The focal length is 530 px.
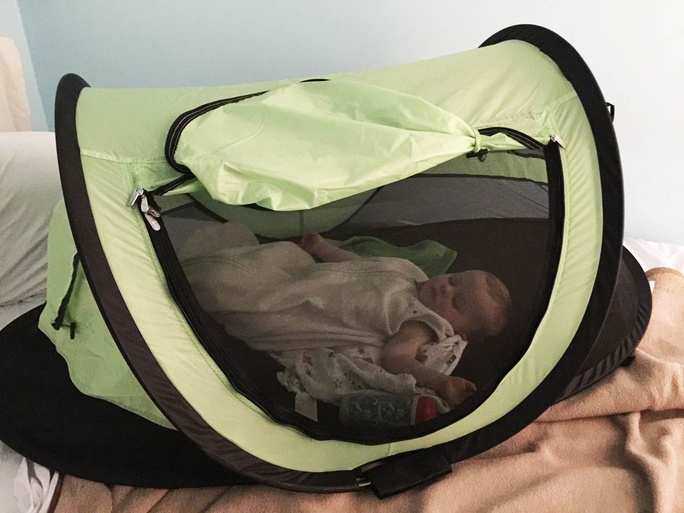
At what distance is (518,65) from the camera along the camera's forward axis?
2.89 feet

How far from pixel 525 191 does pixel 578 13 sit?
77 cm

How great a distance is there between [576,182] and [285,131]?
1.47 feet

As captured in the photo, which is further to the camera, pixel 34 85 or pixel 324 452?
pixel 34 85

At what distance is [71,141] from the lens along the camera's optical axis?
727 millimetres

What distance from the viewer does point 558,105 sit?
0.84 m

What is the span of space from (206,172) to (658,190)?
139 cm

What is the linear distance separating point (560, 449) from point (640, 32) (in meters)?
1.05

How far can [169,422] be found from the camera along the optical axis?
0.90m

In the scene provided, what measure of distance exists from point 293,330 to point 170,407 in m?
0.21

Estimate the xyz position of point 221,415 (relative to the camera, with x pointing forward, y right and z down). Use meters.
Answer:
(0.82, -0.19, 0.24)

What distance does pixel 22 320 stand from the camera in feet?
3.65

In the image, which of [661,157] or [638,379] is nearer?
[638,379]

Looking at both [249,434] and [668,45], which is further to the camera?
[668,45]

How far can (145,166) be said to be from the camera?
74cm

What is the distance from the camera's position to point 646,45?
53.1 inches

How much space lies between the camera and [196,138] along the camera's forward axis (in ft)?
2.35

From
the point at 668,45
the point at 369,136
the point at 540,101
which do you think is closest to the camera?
the point at 369,136

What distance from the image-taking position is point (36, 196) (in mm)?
1121

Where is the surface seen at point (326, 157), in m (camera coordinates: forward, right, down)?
(0.71, -0.02, -0.13)

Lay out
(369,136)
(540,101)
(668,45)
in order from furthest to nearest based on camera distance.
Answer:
1. (668,45)
2. (540,101)
3. (369,136)

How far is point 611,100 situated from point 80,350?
4.61 ft

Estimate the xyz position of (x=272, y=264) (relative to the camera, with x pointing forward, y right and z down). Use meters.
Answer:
(0.80, -0.10, 0.01)
